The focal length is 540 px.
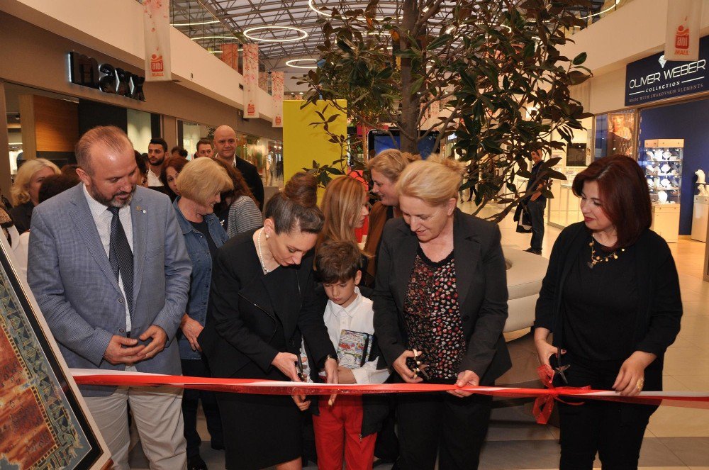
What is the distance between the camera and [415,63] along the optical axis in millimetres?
3098

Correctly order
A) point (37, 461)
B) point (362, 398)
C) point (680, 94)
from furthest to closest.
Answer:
point (680, 94) > point (362, 398) > point (37, 461)

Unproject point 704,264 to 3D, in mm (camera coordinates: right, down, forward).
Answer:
(5305, 441, 8250)

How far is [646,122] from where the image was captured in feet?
40.0

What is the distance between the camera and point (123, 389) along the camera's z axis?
2297 millimetres

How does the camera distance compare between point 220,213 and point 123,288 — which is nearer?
point 123,288

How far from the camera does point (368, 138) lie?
6.54 metres

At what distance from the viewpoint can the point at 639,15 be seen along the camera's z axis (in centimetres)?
1001

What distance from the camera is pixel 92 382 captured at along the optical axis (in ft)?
6.99

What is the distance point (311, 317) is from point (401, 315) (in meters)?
0.40

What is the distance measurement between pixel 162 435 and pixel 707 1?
903 cm

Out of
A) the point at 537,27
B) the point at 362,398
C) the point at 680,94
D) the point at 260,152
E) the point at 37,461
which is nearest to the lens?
the point at 37,461

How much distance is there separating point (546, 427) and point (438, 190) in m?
2.26

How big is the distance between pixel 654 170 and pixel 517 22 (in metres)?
10.7

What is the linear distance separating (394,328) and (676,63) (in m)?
9.23

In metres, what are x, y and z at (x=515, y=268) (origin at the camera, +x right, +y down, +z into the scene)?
(1.14, 0.24, 3.87)

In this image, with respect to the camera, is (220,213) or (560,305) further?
(220,213)

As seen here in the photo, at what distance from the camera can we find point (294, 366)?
2203 mm

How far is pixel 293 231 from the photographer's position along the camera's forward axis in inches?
81.7

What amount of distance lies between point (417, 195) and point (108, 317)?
1333 mm

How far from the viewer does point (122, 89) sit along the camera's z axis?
33.7 feet

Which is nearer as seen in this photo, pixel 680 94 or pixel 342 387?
pixel 342 387

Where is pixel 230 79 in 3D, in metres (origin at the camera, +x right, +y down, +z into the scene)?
(-4.11, -5.19, 18.09)
